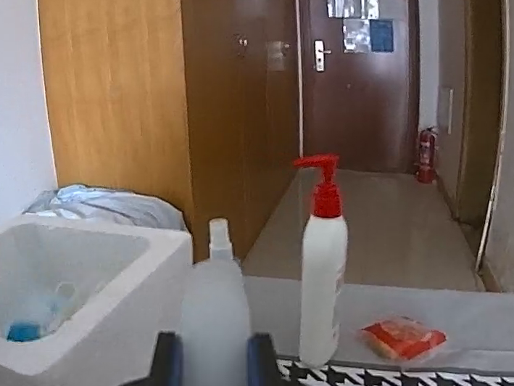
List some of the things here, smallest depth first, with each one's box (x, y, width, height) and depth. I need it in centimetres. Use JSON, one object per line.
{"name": "white red pump bottle", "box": [294, 155, 54, 212], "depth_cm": 37.4}
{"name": "red snack packet", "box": [360, 317, 87, 44], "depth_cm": 41.1}
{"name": "red fire extinguisher", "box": [415, 128, 22, 56], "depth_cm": 329.8}

